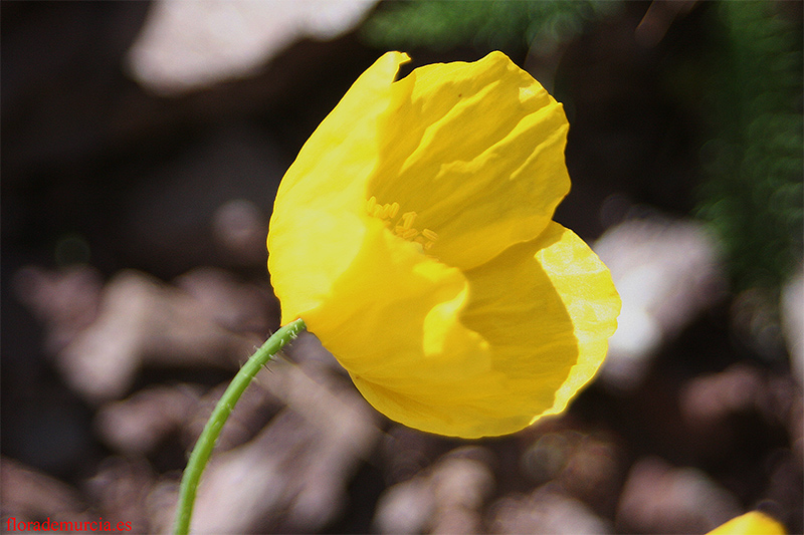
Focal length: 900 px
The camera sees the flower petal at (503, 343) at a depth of 10.4 centimeters.
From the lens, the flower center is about 10.7 centimeters away.
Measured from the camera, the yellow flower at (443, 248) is 10.7 centimeters away.
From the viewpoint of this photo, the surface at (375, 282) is 8.8 centimeters away.
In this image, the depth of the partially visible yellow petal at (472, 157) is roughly 10.6 centimeters.
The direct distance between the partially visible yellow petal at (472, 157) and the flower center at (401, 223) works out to 1.1 centimeters.
